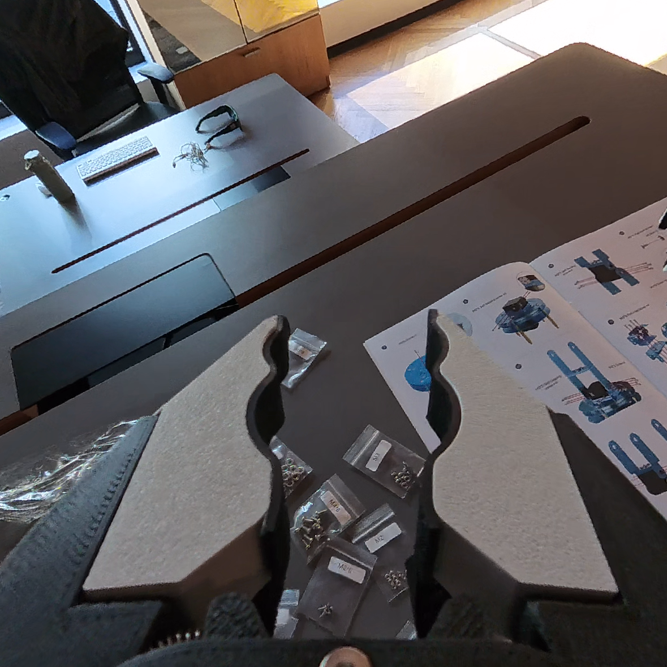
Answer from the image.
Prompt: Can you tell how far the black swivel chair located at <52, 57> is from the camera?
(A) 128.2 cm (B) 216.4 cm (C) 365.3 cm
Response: (B)

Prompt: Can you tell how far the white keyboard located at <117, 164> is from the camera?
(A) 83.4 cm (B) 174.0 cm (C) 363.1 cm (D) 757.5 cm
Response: (B)

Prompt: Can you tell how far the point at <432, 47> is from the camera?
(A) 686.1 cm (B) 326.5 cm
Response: (B)

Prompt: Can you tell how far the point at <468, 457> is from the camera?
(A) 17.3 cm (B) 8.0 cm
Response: (B)

